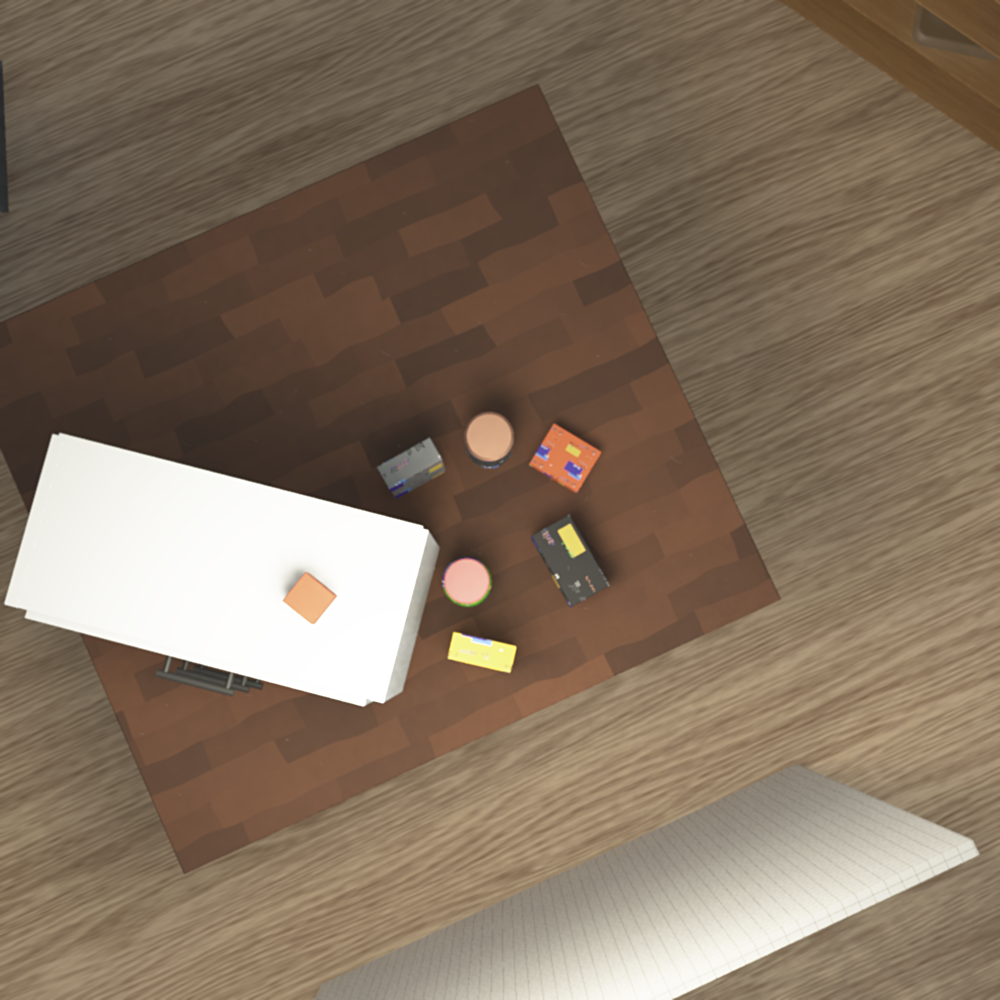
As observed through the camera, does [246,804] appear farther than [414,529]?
Yes

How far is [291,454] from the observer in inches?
96.35

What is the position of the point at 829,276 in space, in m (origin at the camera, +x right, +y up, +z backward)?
(0.672, 0.456, -3.194)

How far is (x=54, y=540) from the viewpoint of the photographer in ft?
6.686

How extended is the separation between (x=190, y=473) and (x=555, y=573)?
59.8 centimetres

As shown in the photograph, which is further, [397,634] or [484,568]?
[484,568]

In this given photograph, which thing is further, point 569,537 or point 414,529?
point 569,537

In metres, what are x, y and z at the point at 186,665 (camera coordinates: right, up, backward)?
(-0.444, -0.235, -2.218)

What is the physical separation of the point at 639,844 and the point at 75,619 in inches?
54.08

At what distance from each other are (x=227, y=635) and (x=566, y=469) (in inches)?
25.21

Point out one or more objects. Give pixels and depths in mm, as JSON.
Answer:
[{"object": "box", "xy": [569, 561], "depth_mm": 2360}]

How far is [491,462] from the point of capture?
92.92 inches

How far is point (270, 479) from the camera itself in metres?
2.444

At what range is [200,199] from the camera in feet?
10.521

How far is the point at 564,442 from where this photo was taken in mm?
2422

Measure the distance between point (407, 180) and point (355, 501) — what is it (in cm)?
51.7

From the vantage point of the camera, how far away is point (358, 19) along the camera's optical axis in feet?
10.629

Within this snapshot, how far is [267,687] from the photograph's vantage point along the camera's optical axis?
7.927ft
